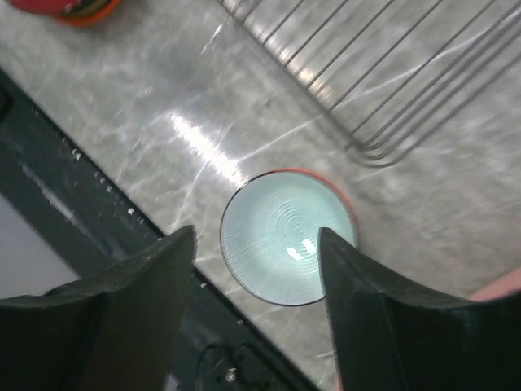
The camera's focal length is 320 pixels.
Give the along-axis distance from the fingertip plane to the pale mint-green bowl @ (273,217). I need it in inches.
The pale mint-green bowl @ (273,217): 4 inches.
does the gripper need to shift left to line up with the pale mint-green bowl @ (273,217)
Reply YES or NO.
NO
